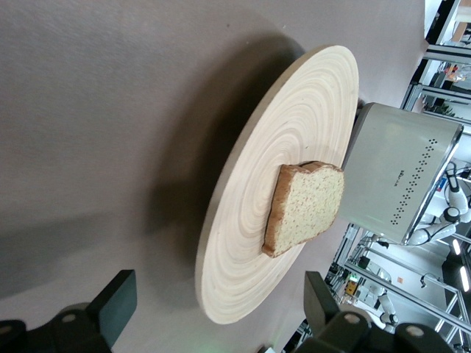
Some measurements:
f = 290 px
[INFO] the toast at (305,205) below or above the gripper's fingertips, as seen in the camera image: above
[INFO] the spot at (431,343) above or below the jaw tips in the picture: below
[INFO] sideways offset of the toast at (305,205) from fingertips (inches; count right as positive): +4
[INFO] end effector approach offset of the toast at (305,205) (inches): 8
